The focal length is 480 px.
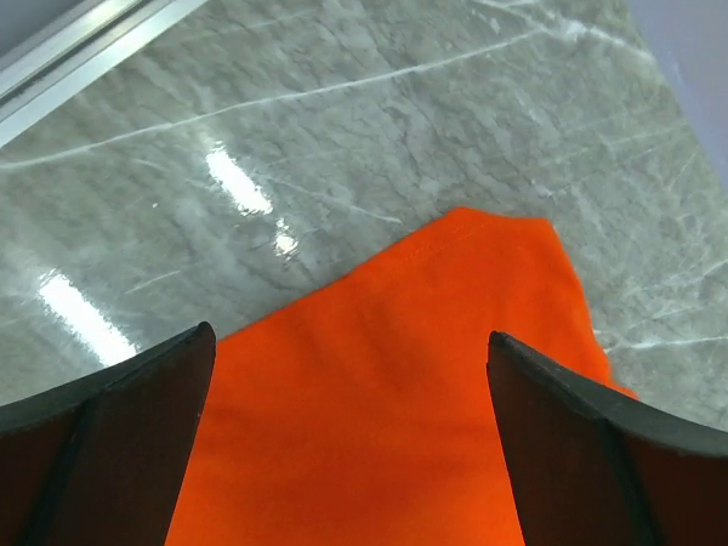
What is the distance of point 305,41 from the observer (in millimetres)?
266

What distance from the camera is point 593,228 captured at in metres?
0.319

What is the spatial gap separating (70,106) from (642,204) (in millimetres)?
355

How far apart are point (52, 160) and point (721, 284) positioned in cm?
44.5

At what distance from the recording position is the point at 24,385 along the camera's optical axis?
0.248 metres

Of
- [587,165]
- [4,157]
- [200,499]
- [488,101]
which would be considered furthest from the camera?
[587,165]

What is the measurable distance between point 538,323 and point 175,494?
25.1cm

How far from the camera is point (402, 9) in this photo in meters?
0.277

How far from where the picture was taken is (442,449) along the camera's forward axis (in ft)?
0.993

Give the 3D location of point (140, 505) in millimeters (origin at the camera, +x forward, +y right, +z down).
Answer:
(103, -49, 51)

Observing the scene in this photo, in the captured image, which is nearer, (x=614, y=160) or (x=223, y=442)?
(x=223, y=442)

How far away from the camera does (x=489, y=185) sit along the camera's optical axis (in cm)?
29.9

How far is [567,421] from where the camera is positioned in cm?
8.8

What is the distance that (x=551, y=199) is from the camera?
31.0 cm

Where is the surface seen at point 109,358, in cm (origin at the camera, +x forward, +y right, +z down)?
(25.6, -13.8, 4.6)

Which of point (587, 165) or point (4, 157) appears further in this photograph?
point (587, 165)

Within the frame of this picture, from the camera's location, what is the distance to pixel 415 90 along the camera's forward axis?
0.283 metres

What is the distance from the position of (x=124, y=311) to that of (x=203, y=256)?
5.1 cm

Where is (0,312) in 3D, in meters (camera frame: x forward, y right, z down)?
(0.242, -0.186, 0.020)

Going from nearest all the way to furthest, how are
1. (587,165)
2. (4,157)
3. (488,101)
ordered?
(4,157), (488,101), (587,165)

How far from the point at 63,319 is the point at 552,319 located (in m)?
0.290

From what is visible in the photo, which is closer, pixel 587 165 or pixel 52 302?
pixel 52 302

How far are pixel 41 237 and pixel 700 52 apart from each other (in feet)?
1.324
